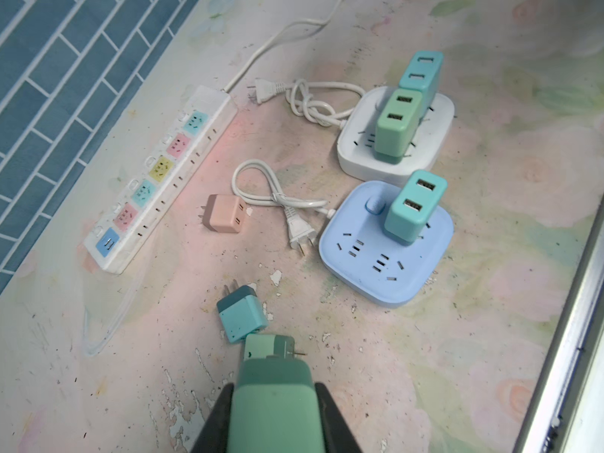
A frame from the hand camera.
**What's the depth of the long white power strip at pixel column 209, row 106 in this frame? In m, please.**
0.375 metres

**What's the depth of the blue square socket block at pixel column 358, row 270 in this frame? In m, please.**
0.229 metres

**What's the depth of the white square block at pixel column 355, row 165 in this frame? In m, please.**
0.271 metres

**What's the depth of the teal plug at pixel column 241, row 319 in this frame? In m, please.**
0.256 metres

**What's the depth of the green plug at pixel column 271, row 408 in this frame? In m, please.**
0.069 metres

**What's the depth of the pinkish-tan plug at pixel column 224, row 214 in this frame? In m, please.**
0.308 metres

